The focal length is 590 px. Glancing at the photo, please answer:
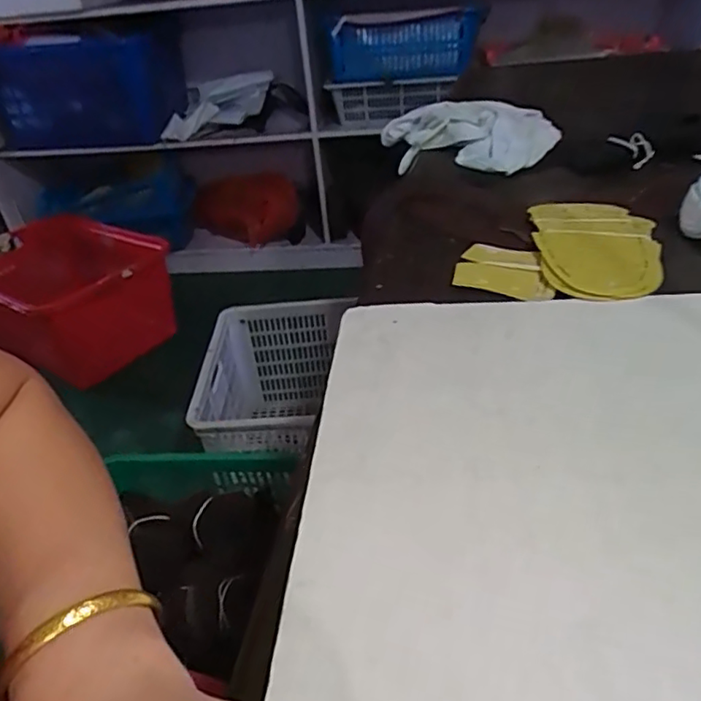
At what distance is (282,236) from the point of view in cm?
229.4

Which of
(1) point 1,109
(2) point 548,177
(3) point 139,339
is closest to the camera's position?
(2) point 548,177

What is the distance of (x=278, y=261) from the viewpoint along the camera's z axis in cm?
225.9

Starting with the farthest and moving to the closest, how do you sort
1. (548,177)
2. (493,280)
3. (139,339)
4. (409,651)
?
(139,339), (548,177), (493,280), (409,651)

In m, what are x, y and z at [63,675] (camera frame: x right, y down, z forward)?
(-0.097, 0.110, 0.198)

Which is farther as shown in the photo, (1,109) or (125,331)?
(1,109)

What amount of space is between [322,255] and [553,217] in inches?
68.53

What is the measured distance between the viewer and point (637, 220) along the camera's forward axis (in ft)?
1.869

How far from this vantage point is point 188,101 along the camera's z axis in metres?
2.301

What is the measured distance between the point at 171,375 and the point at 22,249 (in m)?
0.938

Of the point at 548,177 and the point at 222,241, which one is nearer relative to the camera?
the point at 548,177

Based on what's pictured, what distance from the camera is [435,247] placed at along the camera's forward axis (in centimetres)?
61.9

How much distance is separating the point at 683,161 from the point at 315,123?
160.2 centimetres

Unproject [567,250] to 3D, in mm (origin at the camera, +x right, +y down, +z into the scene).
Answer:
(190, -87, 514)

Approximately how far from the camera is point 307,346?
1.474m

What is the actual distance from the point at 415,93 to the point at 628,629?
6.649ft

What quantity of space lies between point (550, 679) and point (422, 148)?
0.804 metres

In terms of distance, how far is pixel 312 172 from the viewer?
2.163 meters

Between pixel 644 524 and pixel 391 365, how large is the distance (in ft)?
0.615

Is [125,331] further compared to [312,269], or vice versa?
[312,269]

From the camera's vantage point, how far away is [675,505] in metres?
0.293

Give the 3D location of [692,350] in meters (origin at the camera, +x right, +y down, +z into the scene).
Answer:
(0.228, 0.000, 0.390)

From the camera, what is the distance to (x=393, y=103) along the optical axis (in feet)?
6.547
